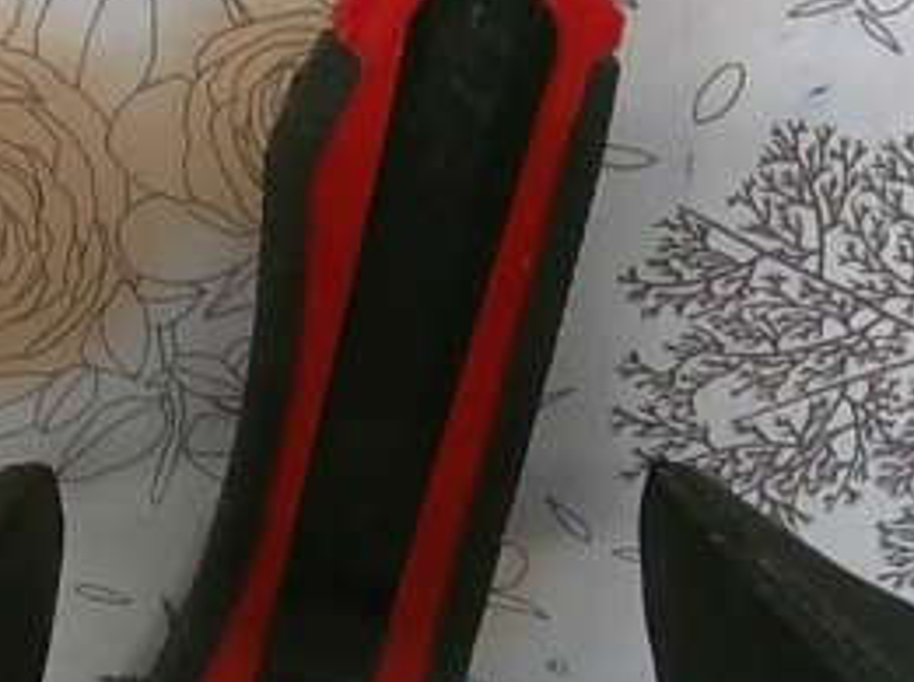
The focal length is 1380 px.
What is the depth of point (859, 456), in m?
0.166
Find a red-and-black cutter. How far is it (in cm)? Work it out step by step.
Location: (435, 152)
Opposite edges: (262, 267), (552, 346)
Size in the image = √((552 − 262)² + (346 − 267)²) = 301 px
True size ≈ 3.1 cm
Distance = focal length × true size ÷ size in the image = 1380 × 3.1 ÷ 301 = 14.2 cm
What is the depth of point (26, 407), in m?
0.166
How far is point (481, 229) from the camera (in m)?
0.134
